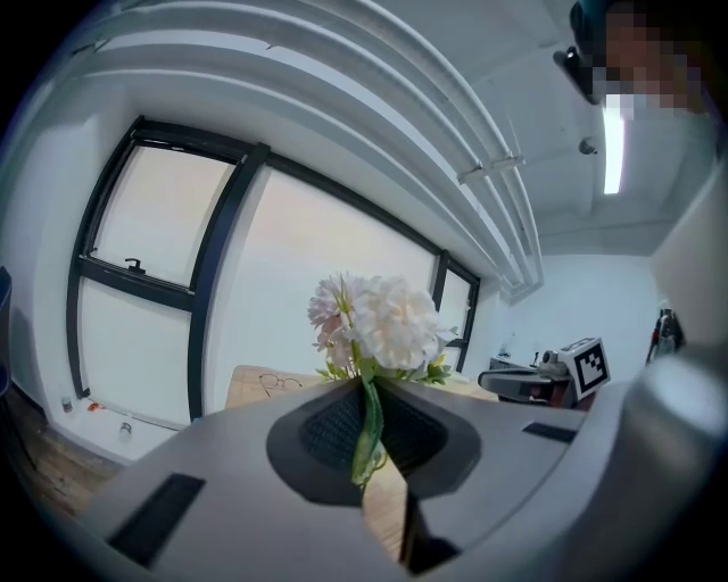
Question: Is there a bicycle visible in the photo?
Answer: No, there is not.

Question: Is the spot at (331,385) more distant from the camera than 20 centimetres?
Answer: no

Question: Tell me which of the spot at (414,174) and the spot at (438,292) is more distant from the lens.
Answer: the spot at (438,292)

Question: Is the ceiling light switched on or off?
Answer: Switched on.

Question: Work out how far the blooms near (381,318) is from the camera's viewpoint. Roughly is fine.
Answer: 11 centimetres

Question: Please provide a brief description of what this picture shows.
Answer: A fisheye view shows a gripper at a bunch of pale flowers with a green stem, in a white room with dark-framed windows and pipes along the ceiling.

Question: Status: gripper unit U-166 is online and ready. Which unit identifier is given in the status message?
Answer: U-166

